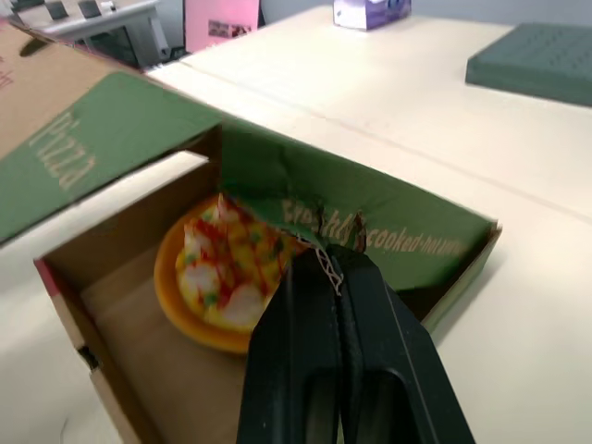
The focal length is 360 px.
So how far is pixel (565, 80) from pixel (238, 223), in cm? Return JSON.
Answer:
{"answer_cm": 39.7}
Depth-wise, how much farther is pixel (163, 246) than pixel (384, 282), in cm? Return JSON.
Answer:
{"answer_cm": 20.1}
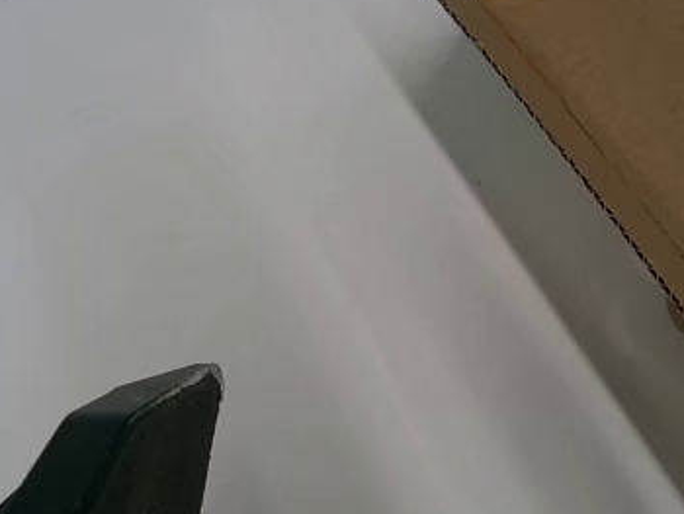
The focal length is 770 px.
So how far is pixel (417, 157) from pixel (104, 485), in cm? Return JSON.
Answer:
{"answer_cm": 16.5}
